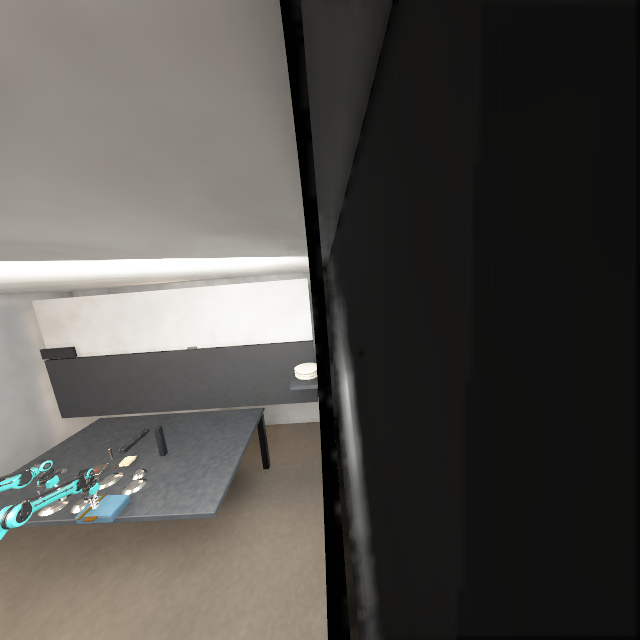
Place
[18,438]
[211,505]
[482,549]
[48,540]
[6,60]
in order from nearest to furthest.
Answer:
1. [482,549]
2. [6,60]
3. [211,505]
4. [48,540]
5. [18,438]

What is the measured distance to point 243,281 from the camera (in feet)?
11.585

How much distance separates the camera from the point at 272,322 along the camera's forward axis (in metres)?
2.945

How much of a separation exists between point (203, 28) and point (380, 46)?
14.2 centimetres

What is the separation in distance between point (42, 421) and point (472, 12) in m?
5.145

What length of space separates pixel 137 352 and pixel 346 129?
12.414ft

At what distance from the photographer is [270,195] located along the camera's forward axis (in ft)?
1.074

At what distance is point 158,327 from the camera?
2.981 m

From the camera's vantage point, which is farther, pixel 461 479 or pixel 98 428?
pixel 98 428

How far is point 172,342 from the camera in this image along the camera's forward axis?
301.5 cm

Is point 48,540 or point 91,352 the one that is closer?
point 48,540

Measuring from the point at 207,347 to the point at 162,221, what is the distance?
9.617 feet

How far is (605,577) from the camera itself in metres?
0.052

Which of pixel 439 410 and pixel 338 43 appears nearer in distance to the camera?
pixel 439 410

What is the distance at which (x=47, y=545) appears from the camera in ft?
7.529

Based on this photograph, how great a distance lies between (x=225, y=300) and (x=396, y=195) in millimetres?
3018

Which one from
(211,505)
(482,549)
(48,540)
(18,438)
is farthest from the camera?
(18,438)

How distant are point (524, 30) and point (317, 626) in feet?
9.006

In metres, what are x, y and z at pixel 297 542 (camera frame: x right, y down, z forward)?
(-0.213, 2.105, 2.144)

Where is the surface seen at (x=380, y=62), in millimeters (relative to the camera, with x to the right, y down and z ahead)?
(49, -208, 183)

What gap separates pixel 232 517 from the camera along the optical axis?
2.425m

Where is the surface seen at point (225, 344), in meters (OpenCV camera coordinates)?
(-1.254, 0.325, 3.008)

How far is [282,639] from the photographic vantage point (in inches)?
61.78
